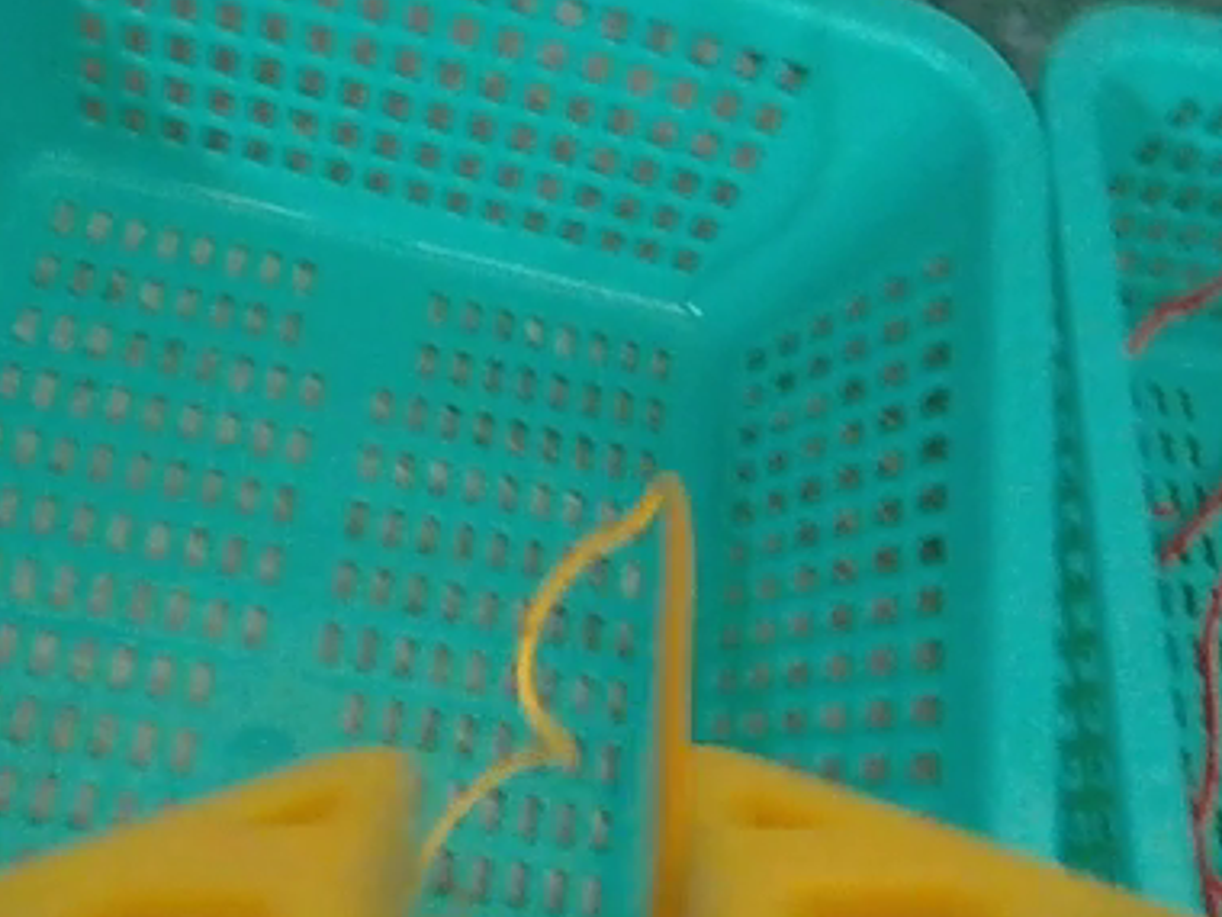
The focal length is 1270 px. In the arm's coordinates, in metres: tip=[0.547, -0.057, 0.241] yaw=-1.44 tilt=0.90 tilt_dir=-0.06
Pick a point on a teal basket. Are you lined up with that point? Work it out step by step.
Teal basket: at (152, 230)
Where the gripper would land if it went straight down: (312, 889)
Error right in the image: about -0.053 m
Error up in the image: about 0.157 m
Image right, in the arm's axes = (cos(yaw), sin(yaw)) = (cos(-1.44), sin(-1.44)) = (0.130, -0.991)
Image up, in the arm's axes = (-sin(yaw), cos(yaw)) = (0.991, 0.130)
Move = error right * image right + error up * image up = -0.053 * (0.130, -0.991) + 0.157 * (0.991, 0.130) = (0.149, 0.073) m
Goal = tip + move = (0.547, -0.057) + (0.149, 0.073) = (0.696, 0.016) m
Distance to move = sqrt(0.149^2 + 0.073^2) = 0.166 m
Lined up (within 0.02 m)? 0.166 >= 0.02, so no
